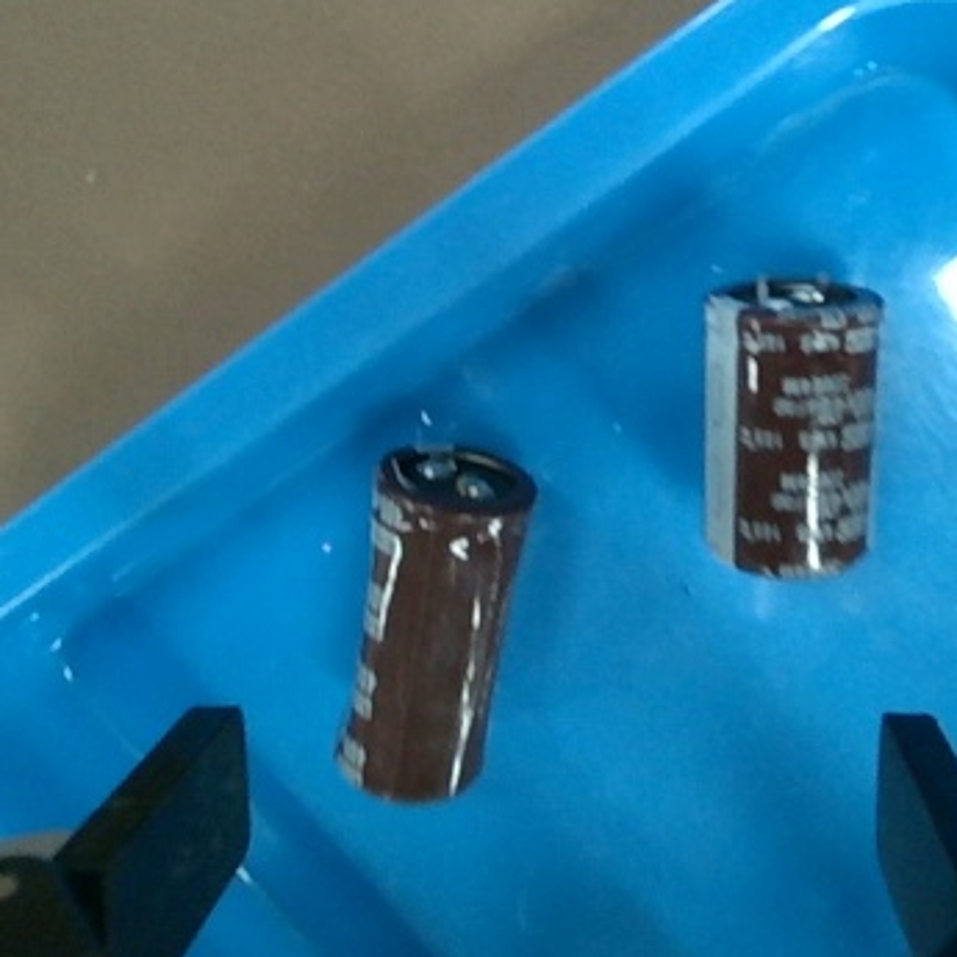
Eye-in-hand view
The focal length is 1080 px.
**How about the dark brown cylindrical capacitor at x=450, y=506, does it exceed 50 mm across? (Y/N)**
N

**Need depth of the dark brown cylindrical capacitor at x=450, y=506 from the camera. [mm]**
Close to 188 mm.

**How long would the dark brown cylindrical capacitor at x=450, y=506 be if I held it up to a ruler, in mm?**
It measures roughly 66 mm.

